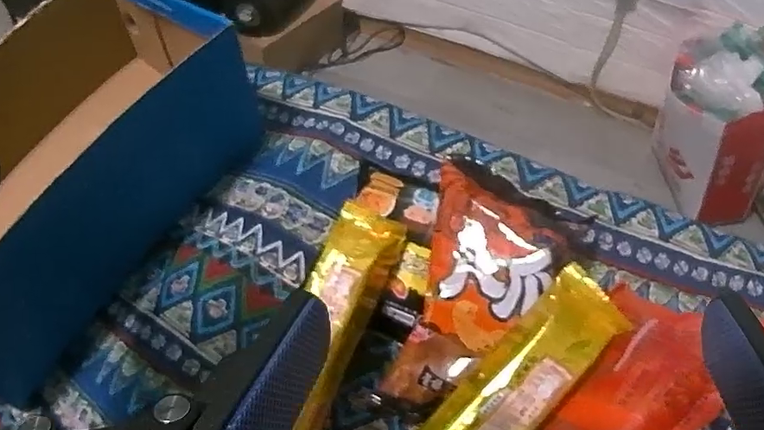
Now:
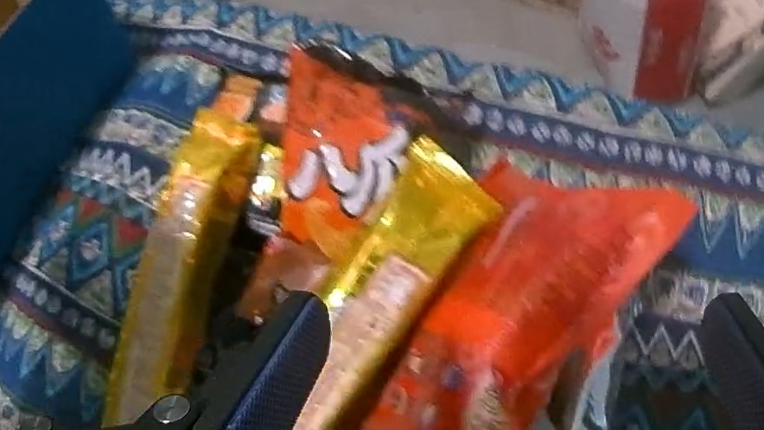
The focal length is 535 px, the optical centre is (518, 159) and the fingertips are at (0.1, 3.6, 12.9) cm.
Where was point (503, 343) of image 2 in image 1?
out of view
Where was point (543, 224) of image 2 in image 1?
[664, 341]
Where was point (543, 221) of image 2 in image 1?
[663, 339]
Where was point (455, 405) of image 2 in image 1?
out of view
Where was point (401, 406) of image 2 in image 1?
out of view
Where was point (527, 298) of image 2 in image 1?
[653, 399]
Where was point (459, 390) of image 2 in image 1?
out of view
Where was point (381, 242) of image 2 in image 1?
[538, 347]
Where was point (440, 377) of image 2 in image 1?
out of view
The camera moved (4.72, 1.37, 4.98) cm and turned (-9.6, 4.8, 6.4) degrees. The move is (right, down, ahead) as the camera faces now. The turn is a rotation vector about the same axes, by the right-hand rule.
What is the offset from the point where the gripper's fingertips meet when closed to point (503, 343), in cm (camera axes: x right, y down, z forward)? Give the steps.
Match in image 1: out of view, so can't triangulate
Depth ≈ 17.6 cm
Right of the camera ≈ -0.5 cm
Down from the camera ≈ 6.3 cm
From the fingertips = (right, down, depth) - fingertips = (-0.5, 6.3, 17.6) - (0.1, 3.6, 12.9) = (-0.6, 2.7, 4.7) cm
Between the fingers? no
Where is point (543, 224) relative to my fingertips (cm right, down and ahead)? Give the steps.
Match in image 1: (664, 341)
Lens distortion: too large to triangulate
Depth ≈ 20.9 cm
Right of the camera = (x - centre x) * depth / focal length = (543 - 518) * 20.9 / 535 = 1.0 cm
Down from the camera = (y - centre y) * depth / focal length = (224 - 159) * 20.9 / 535 = 2.5 cm
From the fingertips = (right, down, depth) - fingertips = (1.0, 2.5, 20.9) - (0.1, 3.6, 12.9) = (0.9, -1.1, 8.0) cm
Between the fingers? no
